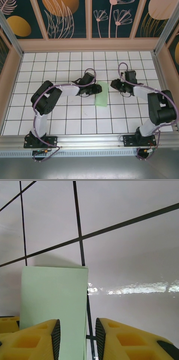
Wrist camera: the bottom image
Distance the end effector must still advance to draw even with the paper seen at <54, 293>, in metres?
0.067 metres along the approach axis.
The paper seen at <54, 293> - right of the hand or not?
No
